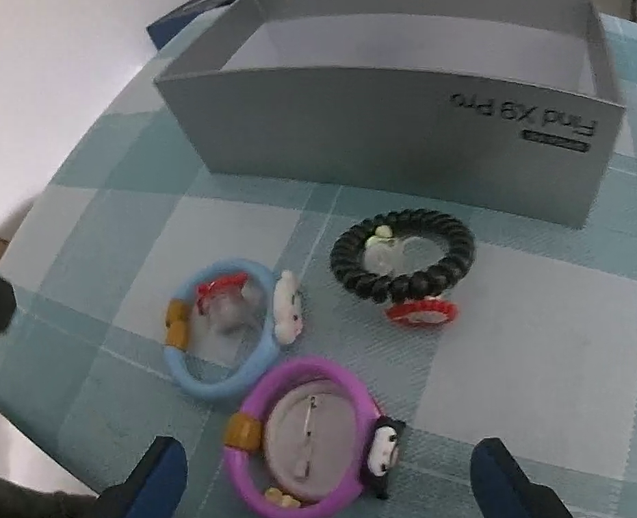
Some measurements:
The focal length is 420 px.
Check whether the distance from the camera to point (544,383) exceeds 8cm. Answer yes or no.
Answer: yes
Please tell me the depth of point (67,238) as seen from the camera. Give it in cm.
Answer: 22.7
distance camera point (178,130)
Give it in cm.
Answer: 25.2
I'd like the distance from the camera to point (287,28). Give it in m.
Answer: 0.228
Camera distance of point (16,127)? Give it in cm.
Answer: 75.8
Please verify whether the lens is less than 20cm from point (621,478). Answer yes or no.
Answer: yes
